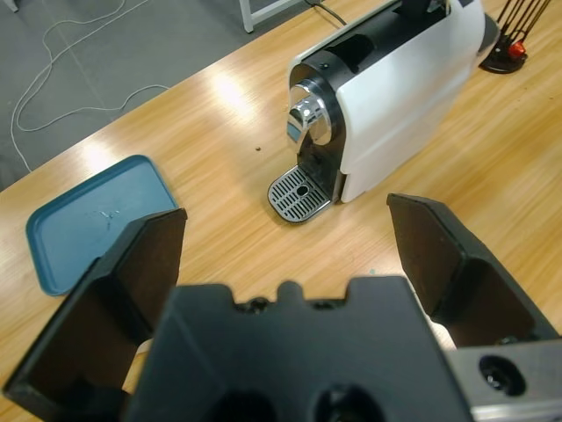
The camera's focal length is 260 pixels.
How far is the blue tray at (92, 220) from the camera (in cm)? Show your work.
Physical size ≈ 24.5 cm
Opposite edges: (34, 265), (156, 169)
Size in pixels = √((156 - 34)² + (265 - 169)²) = 155 px
Distance = focal length · physical size / size in pixels = 260 · 24.5 / 155 = 41.1 cm
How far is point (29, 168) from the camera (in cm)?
148.5
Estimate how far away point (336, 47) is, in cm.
24.3
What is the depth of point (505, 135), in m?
0.440
